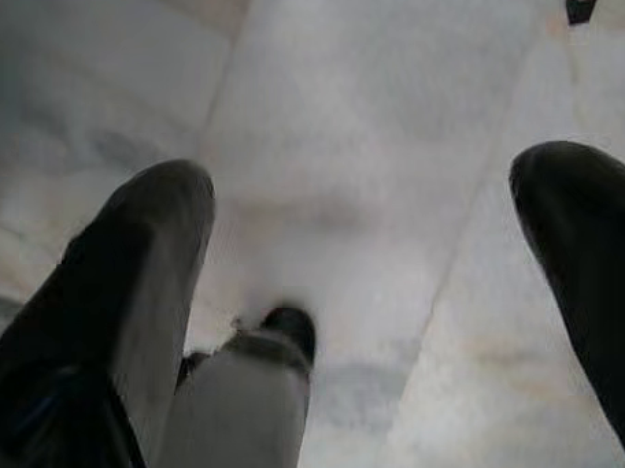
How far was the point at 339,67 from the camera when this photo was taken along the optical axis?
0.610 metres

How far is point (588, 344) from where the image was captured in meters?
0.082

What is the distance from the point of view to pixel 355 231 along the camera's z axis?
24.73 inches

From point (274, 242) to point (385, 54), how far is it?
0.247m

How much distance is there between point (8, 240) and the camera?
637 mm

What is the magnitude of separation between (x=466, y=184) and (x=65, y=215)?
18.27 inches

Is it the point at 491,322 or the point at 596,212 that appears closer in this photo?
the point at 596,212

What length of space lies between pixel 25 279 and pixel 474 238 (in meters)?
0.527

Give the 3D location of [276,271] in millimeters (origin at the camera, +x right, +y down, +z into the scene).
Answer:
(-43, 42, 635)

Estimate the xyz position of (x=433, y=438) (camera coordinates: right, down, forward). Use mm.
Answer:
(138, 234, 658)

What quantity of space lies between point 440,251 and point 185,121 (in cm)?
32.4

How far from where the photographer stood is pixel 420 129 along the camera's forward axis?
615mm

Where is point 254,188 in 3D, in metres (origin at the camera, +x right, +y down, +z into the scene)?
(-0.068, -0.053, 0.625)

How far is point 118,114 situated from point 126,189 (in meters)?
0.579

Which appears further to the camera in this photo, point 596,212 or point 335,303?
point 335,303

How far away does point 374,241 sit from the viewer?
629 millimetres

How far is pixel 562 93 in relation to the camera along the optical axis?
2.005ft

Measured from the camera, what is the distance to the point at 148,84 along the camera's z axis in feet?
2.014

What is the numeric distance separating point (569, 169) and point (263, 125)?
1.799 feet

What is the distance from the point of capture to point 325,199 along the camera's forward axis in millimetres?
625

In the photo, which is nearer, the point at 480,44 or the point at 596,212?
the point at 596,212
